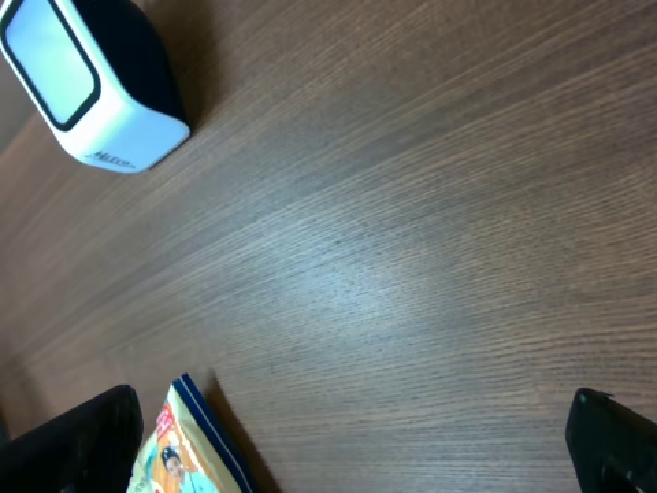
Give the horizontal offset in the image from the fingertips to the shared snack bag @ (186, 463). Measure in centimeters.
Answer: 12.6 centimeters left
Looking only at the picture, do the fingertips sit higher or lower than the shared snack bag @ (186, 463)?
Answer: higher
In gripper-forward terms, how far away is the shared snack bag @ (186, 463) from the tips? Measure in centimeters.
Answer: 15.8 centimeters
